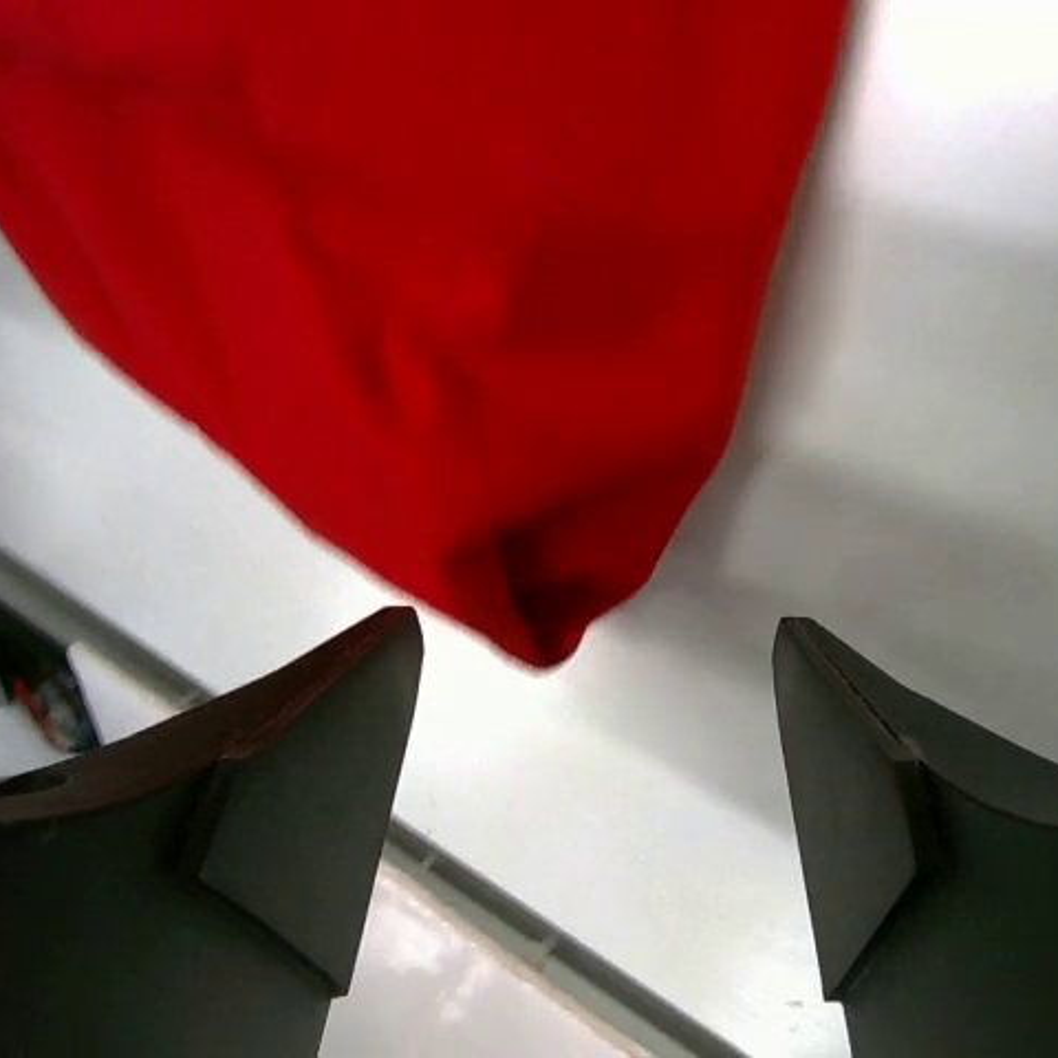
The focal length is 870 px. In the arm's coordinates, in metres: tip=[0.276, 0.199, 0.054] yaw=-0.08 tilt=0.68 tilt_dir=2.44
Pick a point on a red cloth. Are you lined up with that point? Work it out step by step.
Red cloth: pixel (437, 252)
Where the gripper would land if it went straight down: (704, 546)
Error right in the picture ≈ -0.029 m
Error up in the picture ≈ 0.062 m
Picture right, in the arm's axes = (cos(yaw), sin(yaw)) = (cos(-0.08), sin(-0.08)) = (0.997, -0.080)
Picture up, in the arm's axes = (-sin(yaw), cos(yaw)) = (0.080, 0.997)
Move = error right * picture right + error up * picture up = -0.029 * (0.997, -0.080) + 0.062 * (0.080, 0.997) = (-0.024, 0.064) m
Target = tip + move = (0.276, 0.199) + (-0.024, 0.064) = (0.252, 0.263) m
Length of the move = sqrt((-0.024)^2 + 0.064^2) = 0.068 m
Lined up (within 0.02 m)? 0.068 >= 0.02, so no
